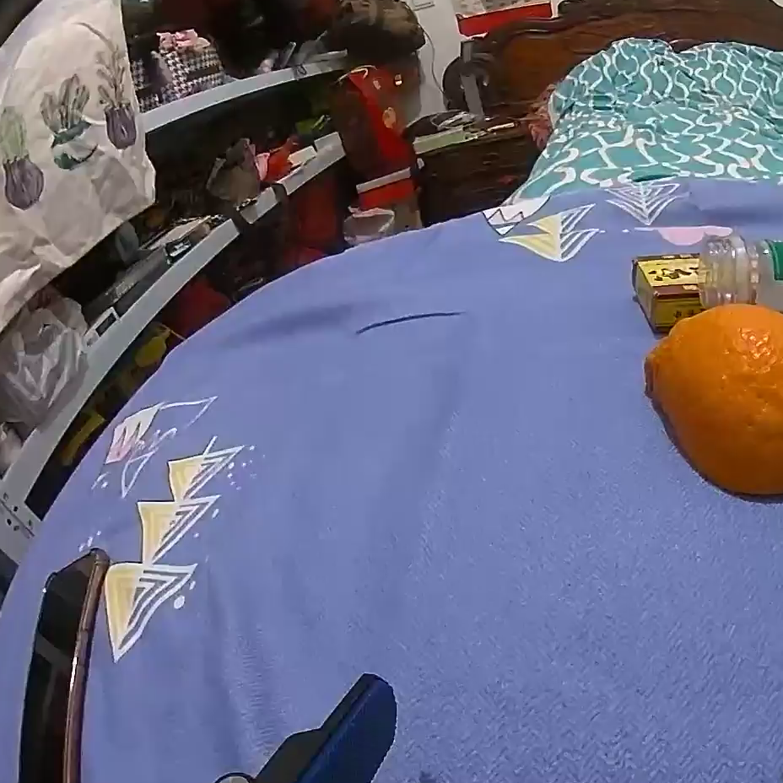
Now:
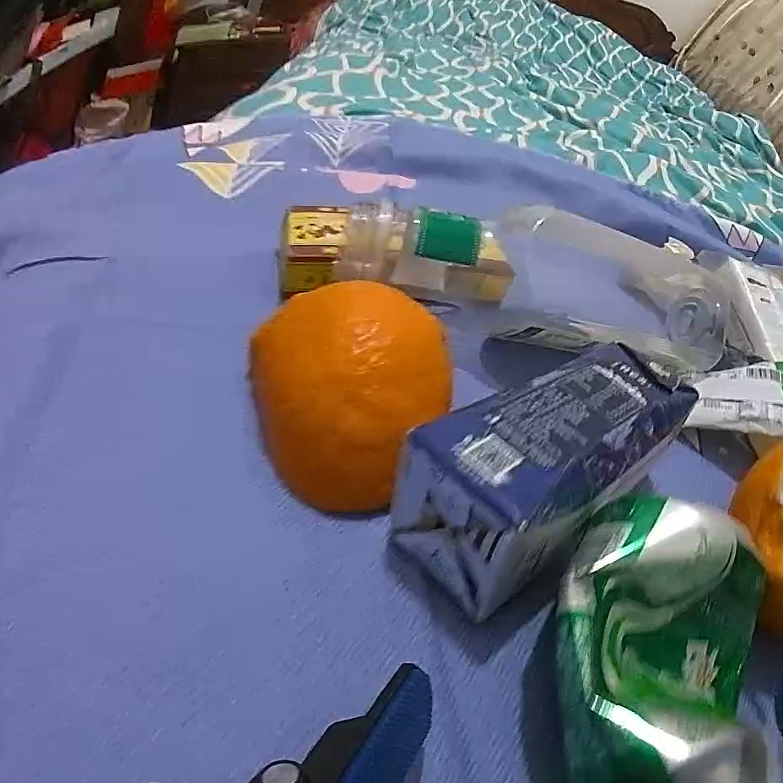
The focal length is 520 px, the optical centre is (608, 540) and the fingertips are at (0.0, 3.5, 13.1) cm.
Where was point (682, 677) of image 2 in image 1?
out of view
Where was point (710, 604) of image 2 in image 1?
out of view
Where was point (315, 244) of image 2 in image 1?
[674, 284]
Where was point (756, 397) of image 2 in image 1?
out of view
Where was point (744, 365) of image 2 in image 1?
out of view
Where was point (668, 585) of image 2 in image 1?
out of view
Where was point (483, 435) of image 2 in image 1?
out of view
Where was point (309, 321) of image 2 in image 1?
[704, 336]
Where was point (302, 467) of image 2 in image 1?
[721, 456]
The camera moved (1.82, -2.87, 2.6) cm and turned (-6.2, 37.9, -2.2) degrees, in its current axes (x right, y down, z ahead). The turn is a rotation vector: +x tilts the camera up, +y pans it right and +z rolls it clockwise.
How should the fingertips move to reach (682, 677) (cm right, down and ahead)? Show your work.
Same point in image 1: out of view, so can't triangulate
Depth ≈ 14.9 cm
Right of the camera ≈ 2.2 cm
Down from the camera ≈ 4.1 cm
Offset = (right, down, depth) − fingertips = (2.2, 4.1, 14.9) − (0.0, 3.5, 13.1) = (2.2, 0.6, 1.8) cm
Between the fingers? no
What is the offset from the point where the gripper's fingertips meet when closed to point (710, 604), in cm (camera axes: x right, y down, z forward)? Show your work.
Same point in image 1: out of view, so can't triangulate
Depth ≈ 15.7 cm
Right of the camera = (x − centre x) × depth / focal length = (710 − 608) × 15.7 / 520 = 3.1 cm
Down from the camera = (y − centre y) × depth / focal length = (604 − 540) × 15.7 / 520 = 1.9 cm
Offset = (right, down, depth) − fingertips = (3.1, 1.9, 15.7) − (0.0, 3.5, 13.1) = (3.1, -1.6, 2.6) cm
Between the fingers? no
